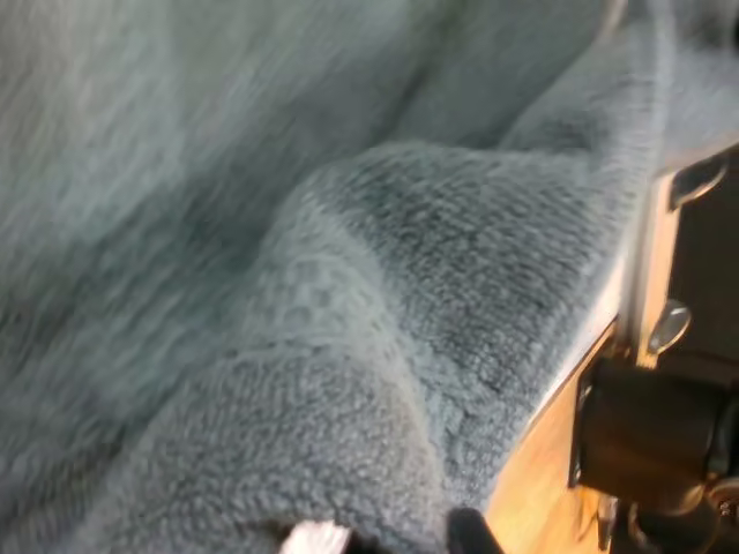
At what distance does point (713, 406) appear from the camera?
1.462 feet

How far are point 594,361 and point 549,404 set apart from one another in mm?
83

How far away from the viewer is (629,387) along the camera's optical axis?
0.470 metres

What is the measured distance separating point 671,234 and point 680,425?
0.143m

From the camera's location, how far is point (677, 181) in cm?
49.1

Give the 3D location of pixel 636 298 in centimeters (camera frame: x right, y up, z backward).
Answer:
(17.7, -0.6, -49.5)

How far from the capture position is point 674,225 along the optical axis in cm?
51.4

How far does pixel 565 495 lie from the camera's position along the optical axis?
48.2 cm

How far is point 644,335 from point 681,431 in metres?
0.088

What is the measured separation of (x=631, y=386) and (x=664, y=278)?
0.328 ft

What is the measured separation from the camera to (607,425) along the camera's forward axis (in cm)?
46.1

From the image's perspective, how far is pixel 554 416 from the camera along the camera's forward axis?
0.432 metres

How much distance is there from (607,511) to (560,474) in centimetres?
9.3

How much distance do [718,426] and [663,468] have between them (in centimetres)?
4.3

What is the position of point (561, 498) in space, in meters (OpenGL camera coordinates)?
(0.120, -0.140, -0.477)

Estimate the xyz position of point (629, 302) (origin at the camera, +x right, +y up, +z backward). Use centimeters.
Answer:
(17.3, -0.9, -49.8)

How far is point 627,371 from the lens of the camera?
48.3 cm

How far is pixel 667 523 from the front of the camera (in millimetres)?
509
